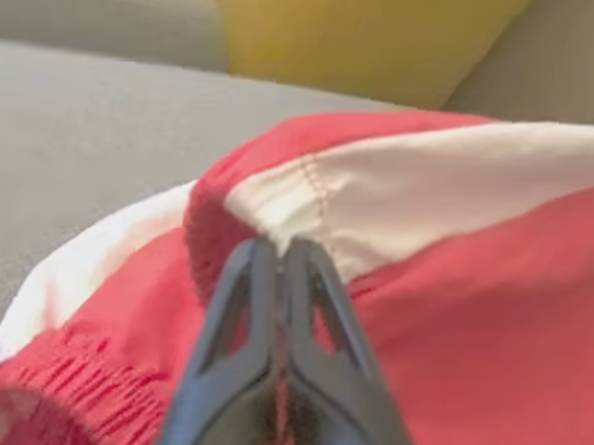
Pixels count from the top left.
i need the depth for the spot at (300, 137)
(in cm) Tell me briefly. The spot at (300, 137) sits 11.3 cm from the camera.
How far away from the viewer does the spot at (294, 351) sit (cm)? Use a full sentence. The camera's distance to the spot at (294, 351) comes out to 8.4 cm.
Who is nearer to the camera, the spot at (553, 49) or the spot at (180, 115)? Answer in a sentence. Comparing the spot at (553, 49) with the spot at (180, 115), the nearer to the camera is the spot at (180, 115).
